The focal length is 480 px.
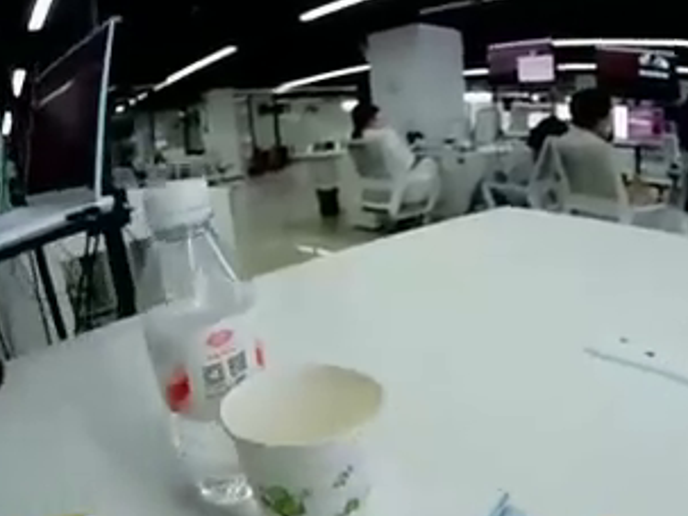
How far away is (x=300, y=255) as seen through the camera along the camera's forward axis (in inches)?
152.38

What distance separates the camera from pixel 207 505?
9.54 inches

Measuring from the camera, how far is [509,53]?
3271 millimetres

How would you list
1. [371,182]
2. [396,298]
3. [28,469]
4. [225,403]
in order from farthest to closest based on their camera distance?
[371,182], [396,298], [28,469], [225,403]

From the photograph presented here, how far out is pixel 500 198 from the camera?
10.024ft

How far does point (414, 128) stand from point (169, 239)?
18.524 feet

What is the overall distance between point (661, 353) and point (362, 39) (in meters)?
5.97

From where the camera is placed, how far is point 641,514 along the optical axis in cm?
19.6

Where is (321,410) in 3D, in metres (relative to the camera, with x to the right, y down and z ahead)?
(-0.010, 0.066, 0.199)

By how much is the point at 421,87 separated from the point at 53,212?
17.880 feet

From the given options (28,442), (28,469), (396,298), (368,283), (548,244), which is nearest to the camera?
(28,469)

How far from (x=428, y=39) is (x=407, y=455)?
18.976ft

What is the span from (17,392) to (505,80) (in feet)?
12.06

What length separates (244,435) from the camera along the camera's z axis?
0.18 metres

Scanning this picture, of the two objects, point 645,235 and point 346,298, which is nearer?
point 346,298

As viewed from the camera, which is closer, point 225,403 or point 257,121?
point 225,403

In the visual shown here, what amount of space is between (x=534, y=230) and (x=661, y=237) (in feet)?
0.85

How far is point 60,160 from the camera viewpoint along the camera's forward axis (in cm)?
61.6

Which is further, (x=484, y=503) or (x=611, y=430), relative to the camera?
(x=611, y=430)

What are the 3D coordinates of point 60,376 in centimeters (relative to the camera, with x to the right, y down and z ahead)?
(-29.2, 11.4, 41.9)

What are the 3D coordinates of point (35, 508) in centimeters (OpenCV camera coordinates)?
(-20.1, 15.5, 23.1)

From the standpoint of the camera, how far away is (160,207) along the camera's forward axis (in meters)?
0.21

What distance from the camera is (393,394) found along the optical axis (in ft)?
1.15
